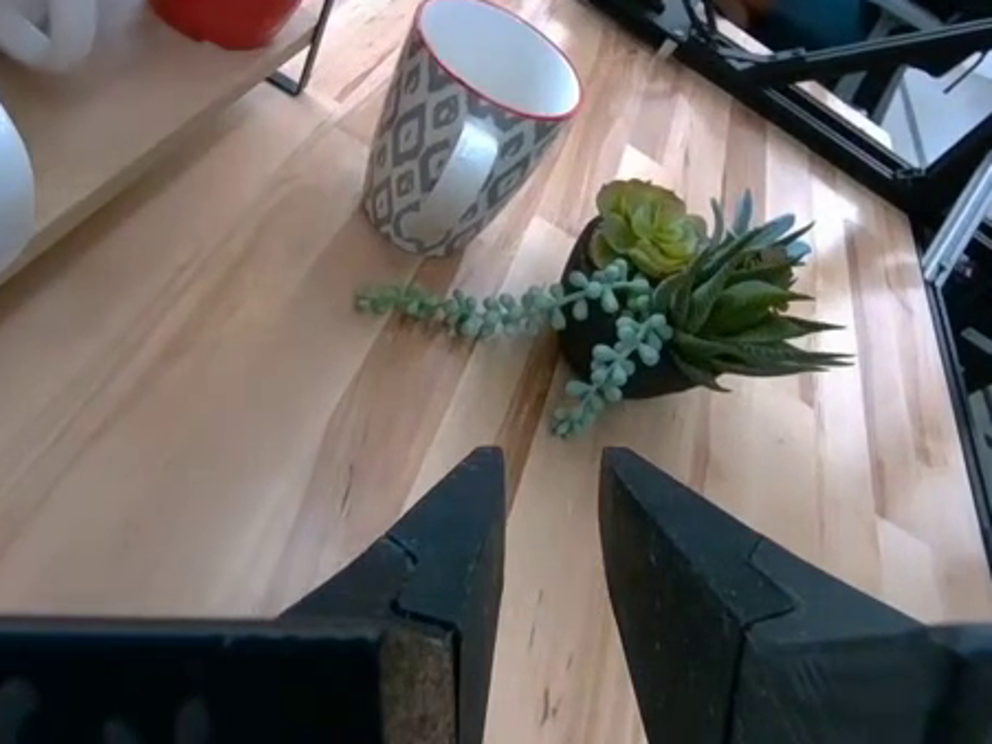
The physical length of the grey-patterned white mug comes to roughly 122 mm.
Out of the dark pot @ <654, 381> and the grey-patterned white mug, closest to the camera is the grey-patterned white mug.
